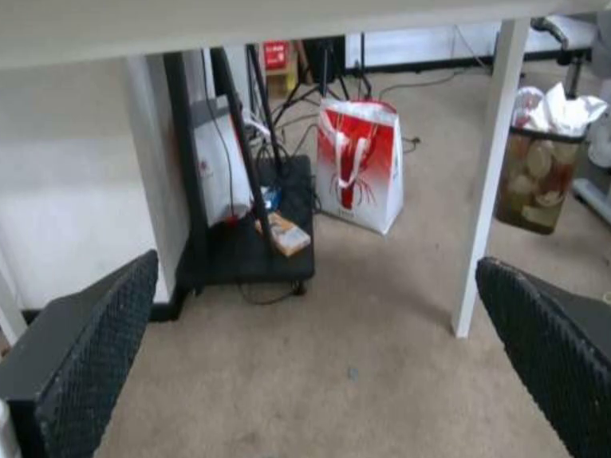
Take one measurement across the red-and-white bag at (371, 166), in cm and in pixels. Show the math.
Actual span ≈ 29.9 cm
Opposite edges: (316, 165), (402, 168)
Span in pixels = √((402 − 316)² + (168 − 165)²) = 86 px
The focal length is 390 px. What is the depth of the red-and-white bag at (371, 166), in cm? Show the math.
Distance from the camera = focal length × actual span ÷ span in pixels = 390 × 29.9 ÷ 86 = 135.6 cm
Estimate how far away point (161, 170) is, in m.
1.059
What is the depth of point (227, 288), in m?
1.194
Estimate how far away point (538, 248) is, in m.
1.235
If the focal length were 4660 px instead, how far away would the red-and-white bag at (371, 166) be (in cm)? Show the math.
Distance from the camera = focal length × actual span ÷ span in pixels = 4660 × 29.9 ÷ 86 = 1620.2 cm
